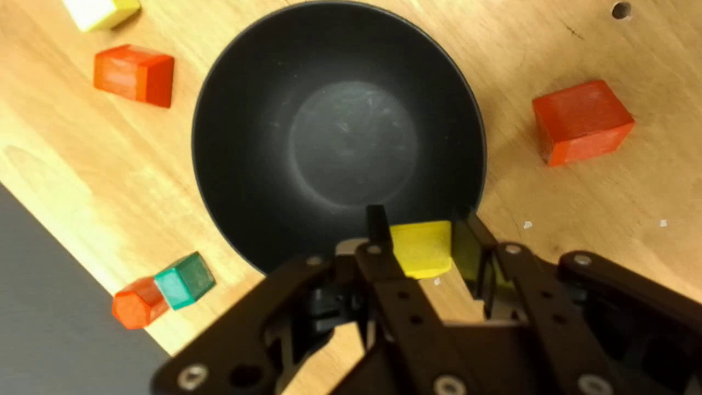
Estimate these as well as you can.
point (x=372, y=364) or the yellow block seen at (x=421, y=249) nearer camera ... Point (x=372, y=364)
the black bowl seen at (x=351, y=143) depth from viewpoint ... 28 cm
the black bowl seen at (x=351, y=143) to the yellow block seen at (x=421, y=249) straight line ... 13 cm
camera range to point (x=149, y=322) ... 33 cm
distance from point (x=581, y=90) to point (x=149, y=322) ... 35 cm
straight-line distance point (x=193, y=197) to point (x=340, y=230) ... 13 cm
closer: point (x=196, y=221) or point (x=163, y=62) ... Point (x=163, y=62)
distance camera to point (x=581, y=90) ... 24 cm
